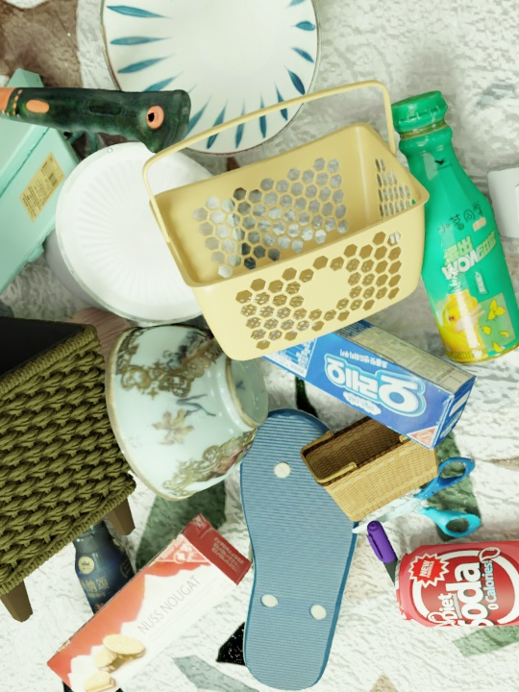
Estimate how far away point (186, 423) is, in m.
0.723
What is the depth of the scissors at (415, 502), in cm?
80.8
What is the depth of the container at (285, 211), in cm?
64.8
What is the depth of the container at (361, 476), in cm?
77.6
